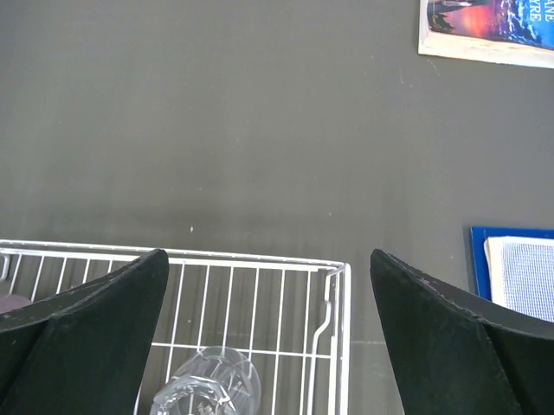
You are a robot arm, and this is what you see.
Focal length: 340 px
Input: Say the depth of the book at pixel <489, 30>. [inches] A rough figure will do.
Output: Roughly 17 in from the viewpoint.
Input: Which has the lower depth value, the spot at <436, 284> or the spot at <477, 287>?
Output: Pretty sure it's the spot at <436, 284>.
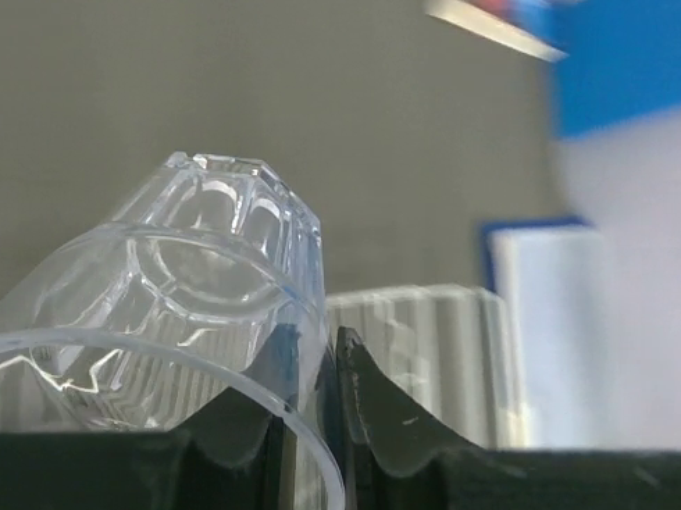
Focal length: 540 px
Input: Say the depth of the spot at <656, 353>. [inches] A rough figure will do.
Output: Roughly 29 in from the viewpoint.
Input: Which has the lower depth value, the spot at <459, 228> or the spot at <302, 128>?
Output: Pretty sure it's the spot at <302, 128>.
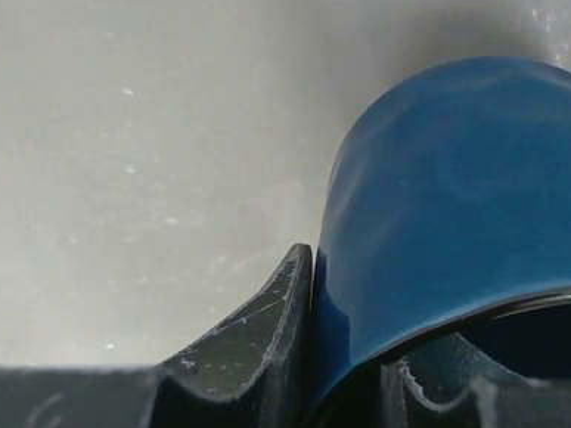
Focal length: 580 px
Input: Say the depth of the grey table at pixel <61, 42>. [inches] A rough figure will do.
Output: Roughly 7 in from the viewpoint.
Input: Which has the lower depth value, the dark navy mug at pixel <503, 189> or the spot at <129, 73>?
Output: Pretty sure it's the dark navy mug at pixel <503, 189>.
